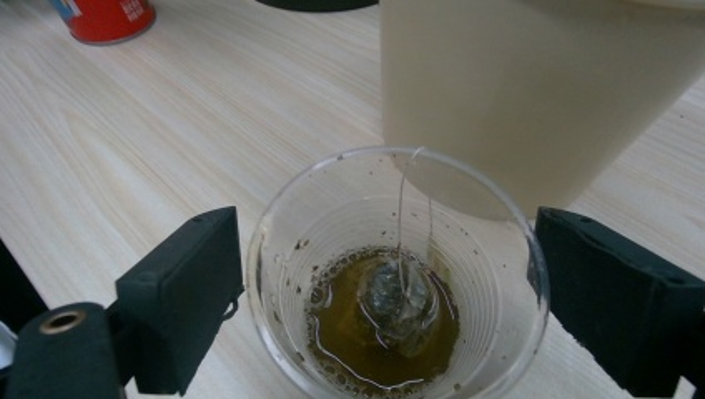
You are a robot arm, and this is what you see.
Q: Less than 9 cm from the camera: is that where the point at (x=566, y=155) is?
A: nope
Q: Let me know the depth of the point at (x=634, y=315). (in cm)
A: Maybe 7 cm.
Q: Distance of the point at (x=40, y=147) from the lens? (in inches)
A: About 9 in.
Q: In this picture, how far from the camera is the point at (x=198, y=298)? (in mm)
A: Approximately 74 mm.
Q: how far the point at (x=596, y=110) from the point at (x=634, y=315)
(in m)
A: It comes to 0.09 m.
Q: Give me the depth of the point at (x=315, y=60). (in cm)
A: Maybe 28 cm.
